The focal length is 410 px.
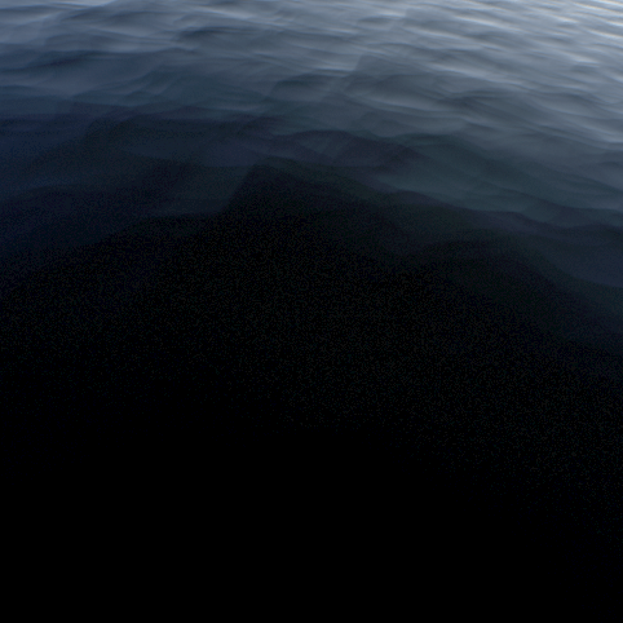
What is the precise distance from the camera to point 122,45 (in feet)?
93.7

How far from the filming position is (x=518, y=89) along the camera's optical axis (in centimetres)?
3136

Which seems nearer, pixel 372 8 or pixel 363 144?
pixel 363 144

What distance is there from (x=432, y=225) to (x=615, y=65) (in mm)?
40297

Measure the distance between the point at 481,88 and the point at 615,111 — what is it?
1063 centimetres

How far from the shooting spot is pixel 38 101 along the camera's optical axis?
858 inches

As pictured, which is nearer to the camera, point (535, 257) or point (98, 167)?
point (535, 257)

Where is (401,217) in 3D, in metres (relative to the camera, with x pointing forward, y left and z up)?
(17.55, -3.88, 3.98)

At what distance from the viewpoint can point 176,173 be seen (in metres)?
18.5

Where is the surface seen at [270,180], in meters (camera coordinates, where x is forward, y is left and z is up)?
(18.71, 1.70, 5.73)

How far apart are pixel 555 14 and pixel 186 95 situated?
58369 millimetres

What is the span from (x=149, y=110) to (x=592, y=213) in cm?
2280

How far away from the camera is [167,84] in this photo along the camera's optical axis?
25.0 meters

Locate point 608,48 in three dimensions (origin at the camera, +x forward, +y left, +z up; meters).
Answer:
(45.05, -33.41, 29.54)

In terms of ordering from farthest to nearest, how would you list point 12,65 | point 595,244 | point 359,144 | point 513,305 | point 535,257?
point 12,65 > point 359,144 > point 595,244 > point 535,257 > point 513,305

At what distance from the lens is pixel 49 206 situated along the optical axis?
16131 millimetres

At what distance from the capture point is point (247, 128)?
22.1 metres

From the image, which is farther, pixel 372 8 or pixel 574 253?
pixel 372 8

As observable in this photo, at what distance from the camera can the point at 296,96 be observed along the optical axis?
2579cm

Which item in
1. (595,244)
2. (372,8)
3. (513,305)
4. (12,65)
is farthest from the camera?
(372,8)

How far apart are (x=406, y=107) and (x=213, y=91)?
11.7 metres

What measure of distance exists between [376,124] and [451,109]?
22.2ft

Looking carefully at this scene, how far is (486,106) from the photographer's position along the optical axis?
28107 millimetres
